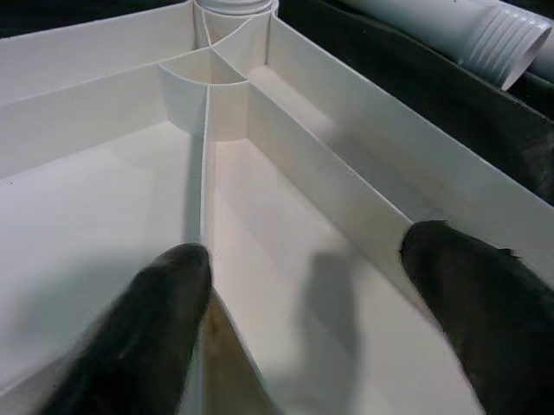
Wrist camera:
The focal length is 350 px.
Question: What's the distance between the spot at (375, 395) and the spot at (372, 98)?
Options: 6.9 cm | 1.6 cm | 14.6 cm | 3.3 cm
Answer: 14.6 cm

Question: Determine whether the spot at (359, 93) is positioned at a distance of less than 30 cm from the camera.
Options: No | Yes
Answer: Yes

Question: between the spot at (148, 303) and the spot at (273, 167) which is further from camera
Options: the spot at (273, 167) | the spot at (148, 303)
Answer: the spot at (273, 167)

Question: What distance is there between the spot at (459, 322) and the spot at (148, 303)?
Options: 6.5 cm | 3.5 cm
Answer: 6.5 cm

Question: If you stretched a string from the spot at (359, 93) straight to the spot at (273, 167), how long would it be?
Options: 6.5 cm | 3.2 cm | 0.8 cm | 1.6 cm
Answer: 6.5 cm

